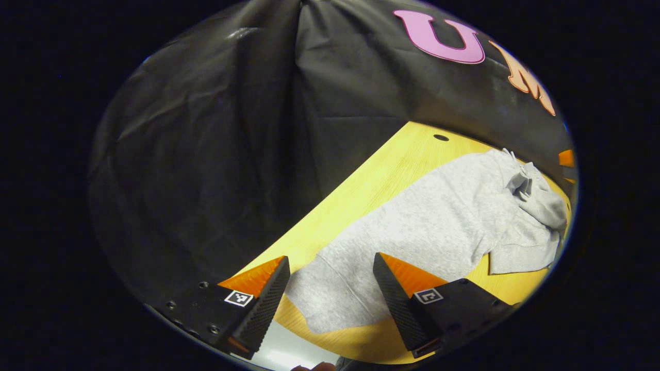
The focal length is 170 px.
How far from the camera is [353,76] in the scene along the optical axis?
0.456 meters

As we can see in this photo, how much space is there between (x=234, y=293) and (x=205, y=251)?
1.413 feet

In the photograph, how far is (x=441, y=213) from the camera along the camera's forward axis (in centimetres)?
19.7

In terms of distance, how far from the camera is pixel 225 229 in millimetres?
387

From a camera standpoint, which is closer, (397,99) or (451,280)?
(451,280)

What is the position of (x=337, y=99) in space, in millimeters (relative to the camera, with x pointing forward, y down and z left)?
(536, -380, -29)

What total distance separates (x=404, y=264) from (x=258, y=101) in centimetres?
46.4

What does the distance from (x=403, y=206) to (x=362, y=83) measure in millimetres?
523

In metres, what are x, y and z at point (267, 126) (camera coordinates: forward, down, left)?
(0.408, -0.196, 0.172)

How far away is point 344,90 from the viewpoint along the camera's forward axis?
0.506 meters

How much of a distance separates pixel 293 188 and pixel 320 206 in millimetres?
423

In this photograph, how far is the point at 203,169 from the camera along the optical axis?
0.287 metres

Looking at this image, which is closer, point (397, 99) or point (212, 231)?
point (212, 231)

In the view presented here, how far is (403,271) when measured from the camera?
10.1 centimetres

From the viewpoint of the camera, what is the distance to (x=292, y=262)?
0.163m

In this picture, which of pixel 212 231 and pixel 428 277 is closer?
pixel 428 277

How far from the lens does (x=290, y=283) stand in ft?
0.443

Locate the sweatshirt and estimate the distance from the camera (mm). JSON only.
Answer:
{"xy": [433, 226], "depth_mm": 181}

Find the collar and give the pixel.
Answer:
(523, 183)
